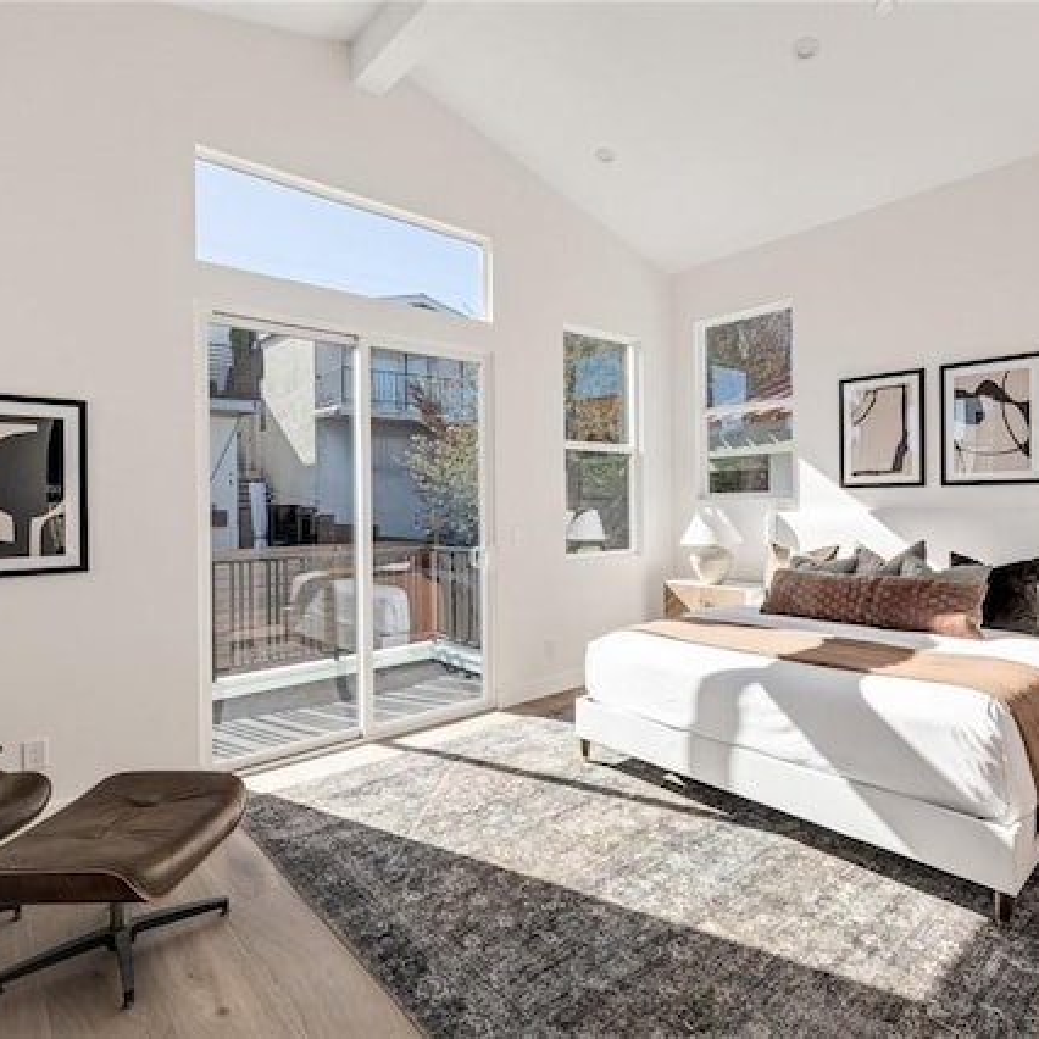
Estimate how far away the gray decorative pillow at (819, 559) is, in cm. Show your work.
Opposite edges: (791, 556), (857, 562)
Actual span ≈ 38.4 cm
Apparent span = √((857 − 791)² + (562 − 556)²) = 66 px
Focal length ≈ 710 px
Depth = focal length × actual span / apparent span = 710 × 38.4 / 66 = 413.1 cm
